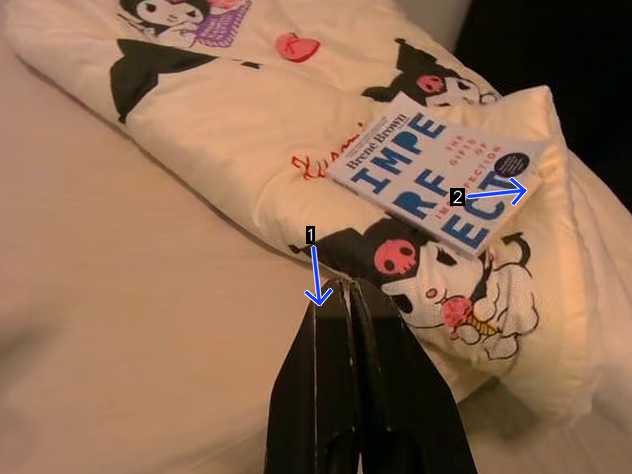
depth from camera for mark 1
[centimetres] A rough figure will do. 9 cm.
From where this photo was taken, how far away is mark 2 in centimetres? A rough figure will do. 43 cm.
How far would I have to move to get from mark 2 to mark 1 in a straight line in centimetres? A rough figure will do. 40 cm.
